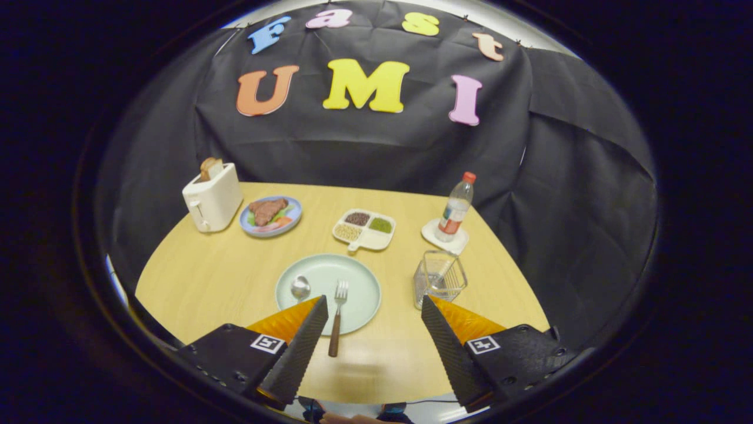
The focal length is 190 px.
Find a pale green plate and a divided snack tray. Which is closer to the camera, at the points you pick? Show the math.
Pale green plate: at (362, 282), depth ≈ 36.8 cm
Divided snack tray: at (365, 229), depth ≈ 52.2 cm
Depths: 36.8 < 52.2
Answer: pale green plate
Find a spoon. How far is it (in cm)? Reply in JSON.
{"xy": [300, 288], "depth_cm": 32.1}
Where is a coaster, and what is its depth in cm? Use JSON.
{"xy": [445, 238], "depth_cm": 52.0}
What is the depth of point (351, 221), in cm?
55.0
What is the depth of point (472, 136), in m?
0.752
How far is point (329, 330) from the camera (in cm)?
26.0
